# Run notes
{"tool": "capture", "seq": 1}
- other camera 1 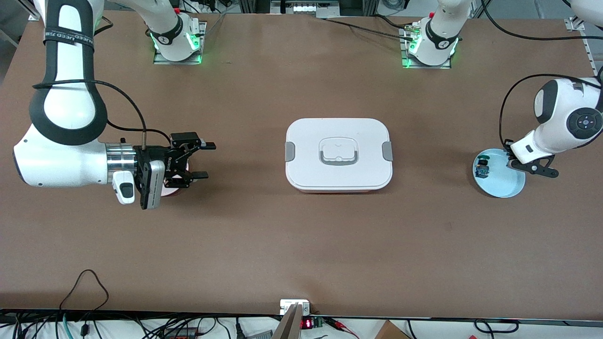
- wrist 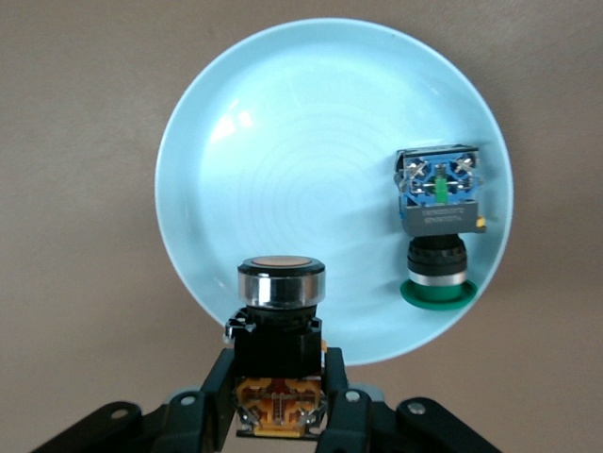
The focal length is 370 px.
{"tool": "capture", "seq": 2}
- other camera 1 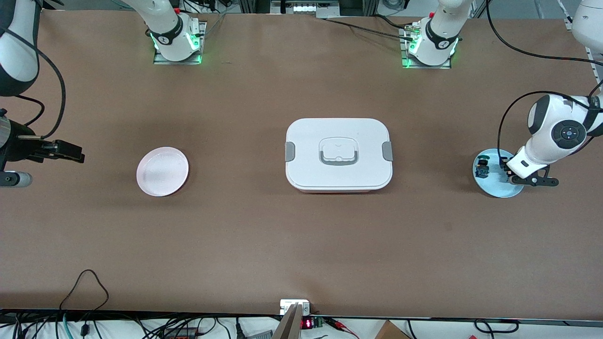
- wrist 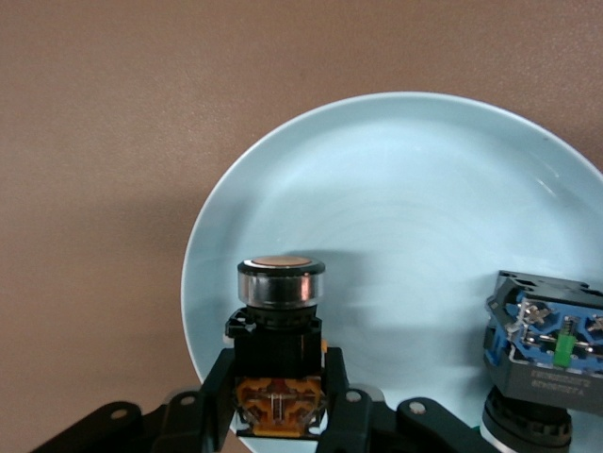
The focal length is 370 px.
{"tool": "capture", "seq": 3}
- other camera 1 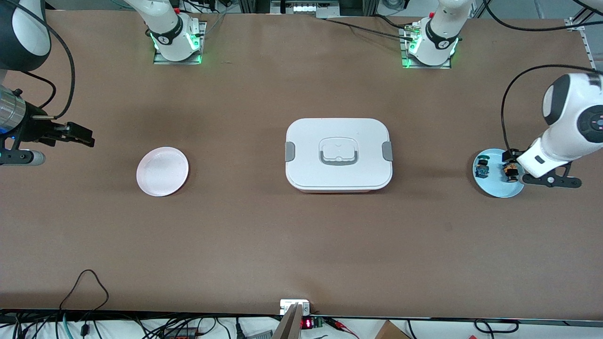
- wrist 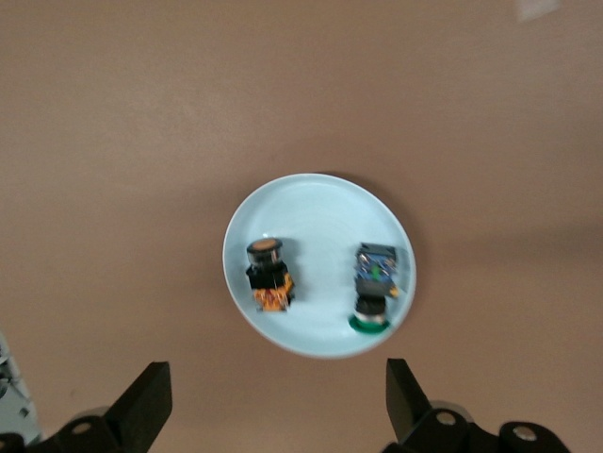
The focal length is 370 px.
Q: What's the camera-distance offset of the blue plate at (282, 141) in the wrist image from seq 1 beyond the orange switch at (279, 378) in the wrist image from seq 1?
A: 59 millimetres
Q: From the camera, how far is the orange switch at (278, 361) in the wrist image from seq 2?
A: 138 millimetres
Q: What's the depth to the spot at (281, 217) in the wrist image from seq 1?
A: 212 millimetres
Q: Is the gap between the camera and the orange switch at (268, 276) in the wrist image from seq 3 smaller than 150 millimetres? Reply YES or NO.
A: NO
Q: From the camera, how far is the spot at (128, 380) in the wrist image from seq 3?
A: 484 millimetres
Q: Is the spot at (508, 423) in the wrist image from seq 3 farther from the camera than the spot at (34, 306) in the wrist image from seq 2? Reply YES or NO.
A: NO
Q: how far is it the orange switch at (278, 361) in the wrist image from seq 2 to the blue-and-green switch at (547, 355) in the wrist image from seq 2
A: 94 millimetres
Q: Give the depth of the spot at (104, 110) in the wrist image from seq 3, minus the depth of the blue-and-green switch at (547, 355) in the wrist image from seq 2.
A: 253 millimetres
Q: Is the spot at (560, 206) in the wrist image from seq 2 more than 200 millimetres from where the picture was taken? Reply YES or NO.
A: NO
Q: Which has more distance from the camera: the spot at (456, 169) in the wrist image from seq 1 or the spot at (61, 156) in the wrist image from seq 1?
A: the spot at (61, 156) in the wrist image from seq 1
